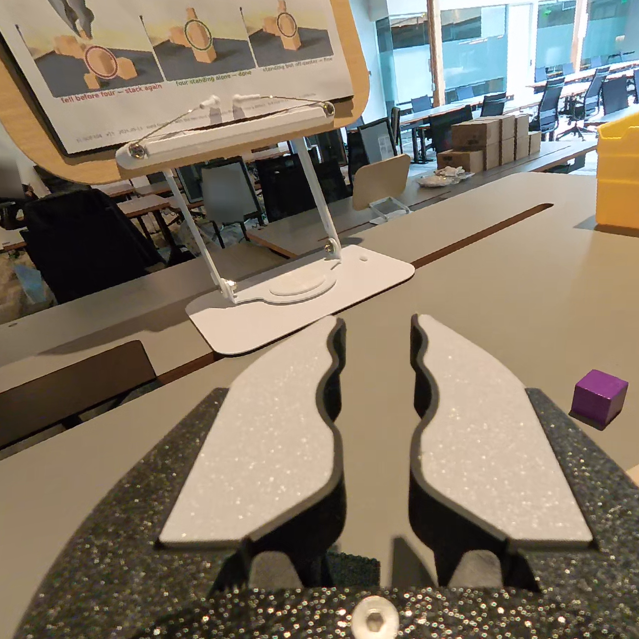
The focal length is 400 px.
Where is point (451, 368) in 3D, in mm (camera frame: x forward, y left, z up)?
(98, -35, -13)

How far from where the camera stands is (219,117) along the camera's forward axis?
413 mm

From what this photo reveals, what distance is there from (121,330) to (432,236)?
0.383m

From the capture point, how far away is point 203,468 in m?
0.077

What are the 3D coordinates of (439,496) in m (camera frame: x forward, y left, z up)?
(0.065, -0.022, -0.032)

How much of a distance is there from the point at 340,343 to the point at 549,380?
18.6cm

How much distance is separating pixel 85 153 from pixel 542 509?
0.420 metres

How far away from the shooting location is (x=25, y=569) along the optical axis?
0.714 feet

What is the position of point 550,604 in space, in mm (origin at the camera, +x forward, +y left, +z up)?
(45, -31, -38)

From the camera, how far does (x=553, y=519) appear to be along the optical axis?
5.8cm

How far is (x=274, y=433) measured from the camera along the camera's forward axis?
83mm

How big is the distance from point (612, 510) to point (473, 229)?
49.6 cm

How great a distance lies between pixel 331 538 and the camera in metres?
0.073

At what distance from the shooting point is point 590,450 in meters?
0.070

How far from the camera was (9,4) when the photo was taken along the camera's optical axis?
348mm

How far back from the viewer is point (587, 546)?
54 mm

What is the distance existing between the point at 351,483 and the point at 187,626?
172 millimetres
